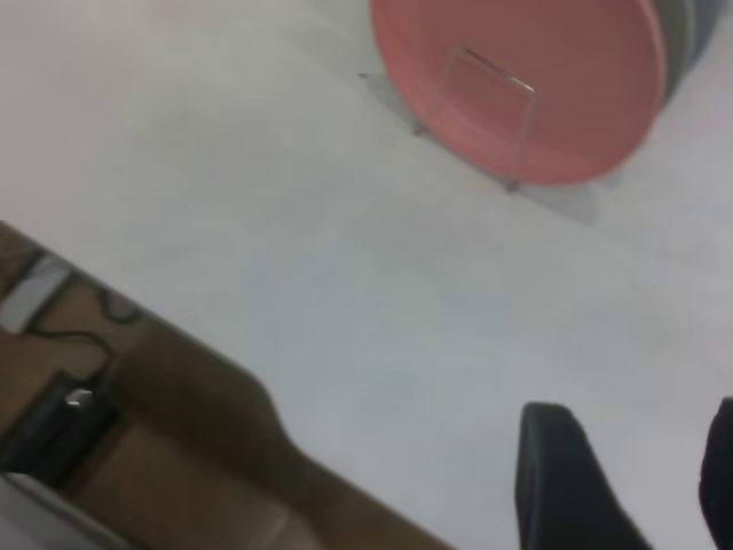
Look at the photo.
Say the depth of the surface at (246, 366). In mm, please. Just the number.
447
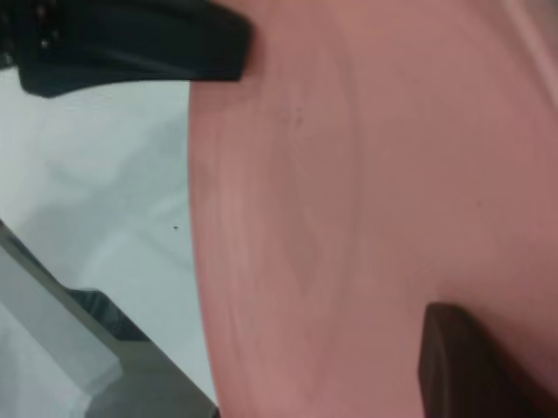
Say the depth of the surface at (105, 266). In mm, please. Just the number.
491
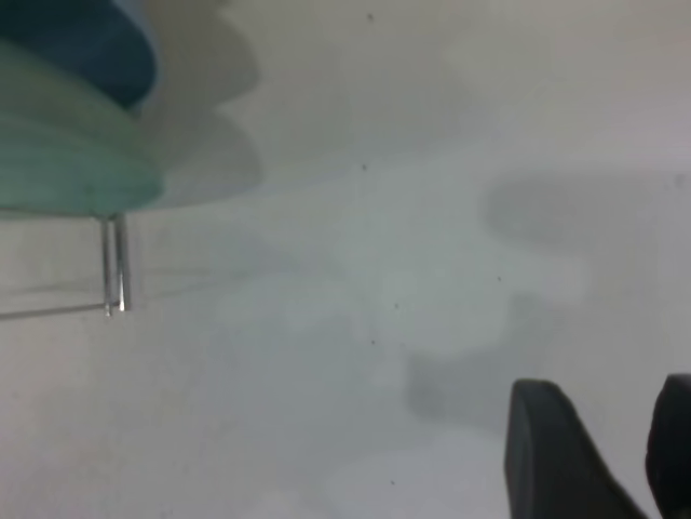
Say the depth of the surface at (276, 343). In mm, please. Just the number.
278
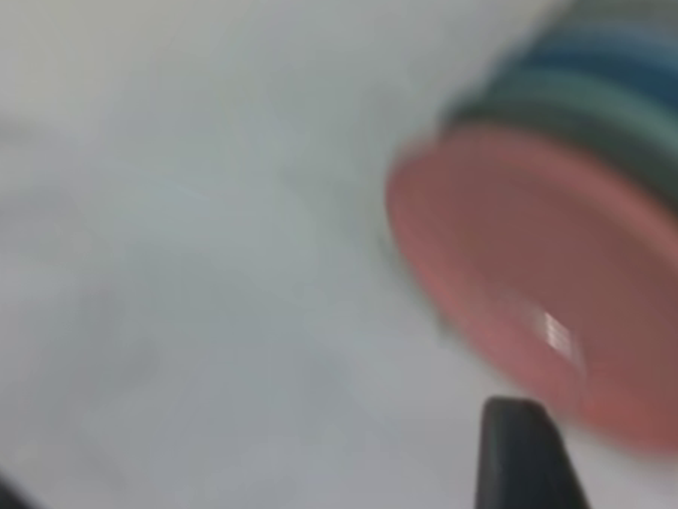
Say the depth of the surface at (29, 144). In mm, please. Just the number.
582
